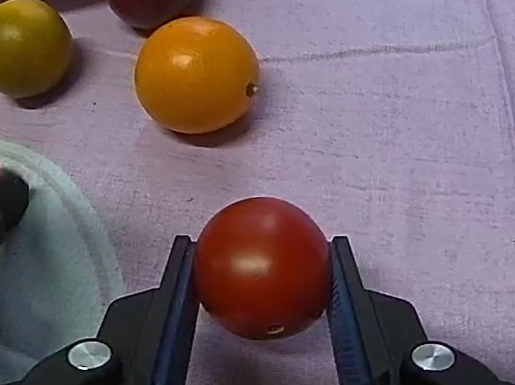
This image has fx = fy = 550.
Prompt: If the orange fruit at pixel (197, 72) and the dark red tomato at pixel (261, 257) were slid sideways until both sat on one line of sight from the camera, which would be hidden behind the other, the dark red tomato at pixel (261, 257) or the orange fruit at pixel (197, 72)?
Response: the orange fruit

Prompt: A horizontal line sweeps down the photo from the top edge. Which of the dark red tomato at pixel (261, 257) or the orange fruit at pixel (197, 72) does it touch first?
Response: the orange fruit

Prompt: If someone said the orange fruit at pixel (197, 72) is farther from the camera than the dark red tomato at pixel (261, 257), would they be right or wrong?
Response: right

